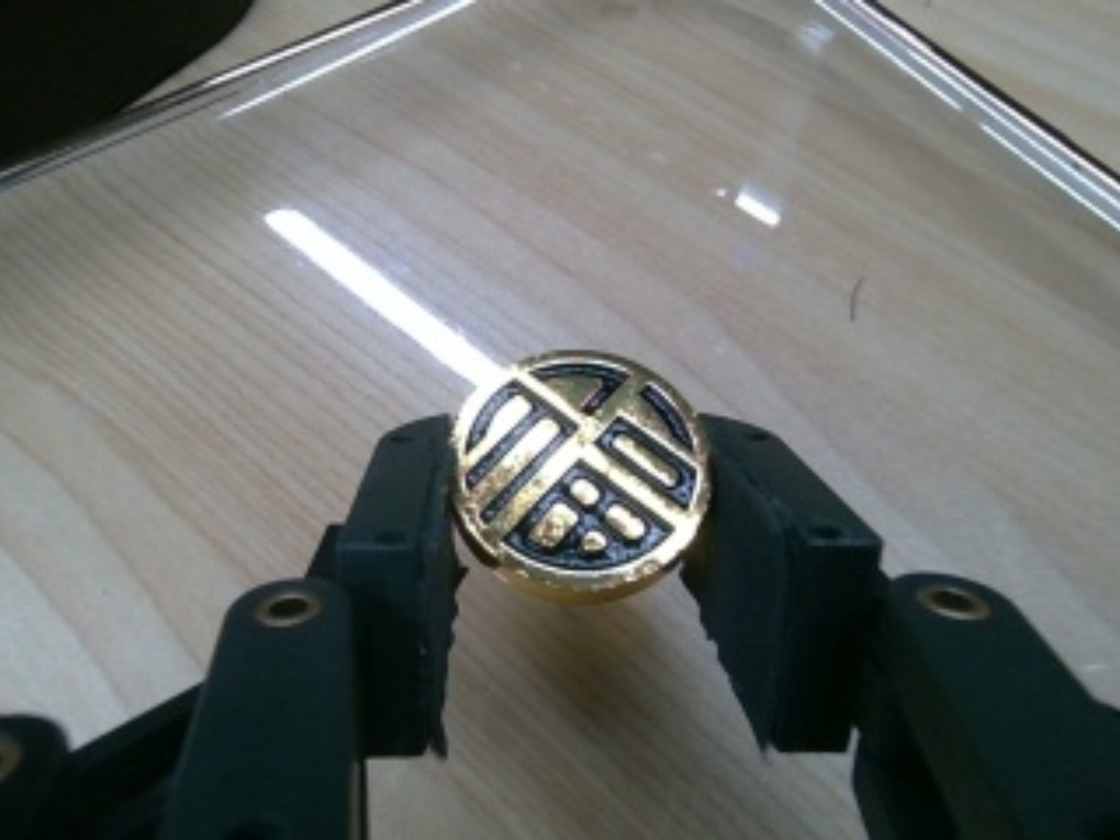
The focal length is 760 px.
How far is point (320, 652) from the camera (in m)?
0.062
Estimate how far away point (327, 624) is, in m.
0.065
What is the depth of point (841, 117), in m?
0.176
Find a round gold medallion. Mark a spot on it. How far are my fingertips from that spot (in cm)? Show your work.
Where the fingertips would meet: pixel (565, 478), depth ≈ 11.2 cm
Round gold medallion: pixel (575, 435), depth ≈ 9.4 cm
Forward = object depth - fingertip depth = 9.4 - 11.2 = -1.8 cm
Right of the fingertips ≈ 0.0 cm
Down from the fingertips ≈ -0.7 cm
Straight-line distance = sqrt(forward^2 + right^2 + down^2) = sqrt((-1.8)^2 + 0.0^2 + (-0.7)^2) = 1.9 cm
